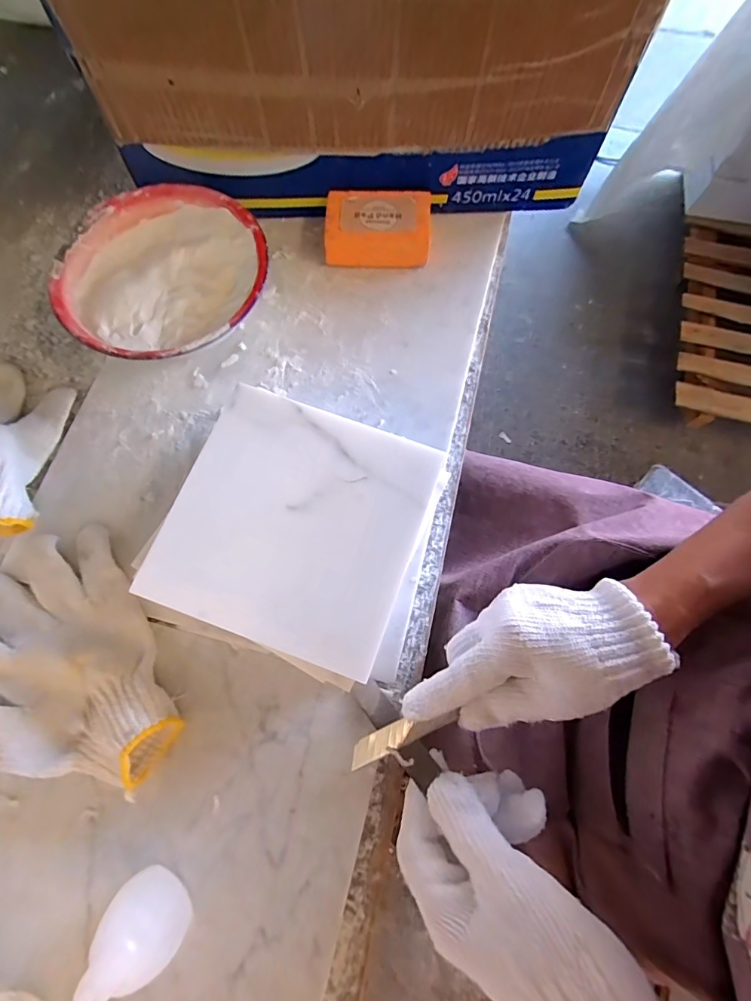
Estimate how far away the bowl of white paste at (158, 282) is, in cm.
37.4
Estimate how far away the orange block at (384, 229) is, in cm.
40.6
